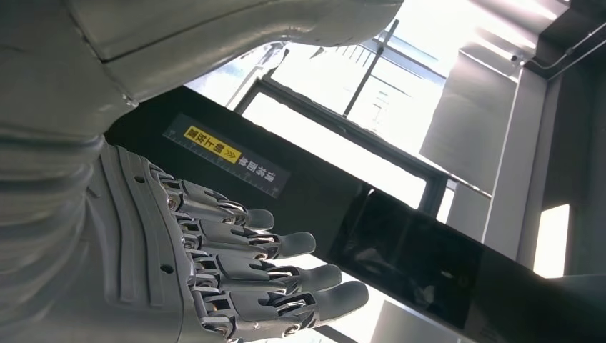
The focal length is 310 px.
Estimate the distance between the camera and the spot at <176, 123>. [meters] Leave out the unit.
0.456

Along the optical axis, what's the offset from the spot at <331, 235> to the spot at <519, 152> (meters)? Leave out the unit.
2.056

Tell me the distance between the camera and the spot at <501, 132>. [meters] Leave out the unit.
2.690

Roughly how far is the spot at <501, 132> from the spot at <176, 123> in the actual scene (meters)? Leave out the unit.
2.974

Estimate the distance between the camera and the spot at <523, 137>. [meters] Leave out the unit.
2.548

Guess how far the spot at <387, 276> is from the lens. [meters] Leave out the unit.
0.421

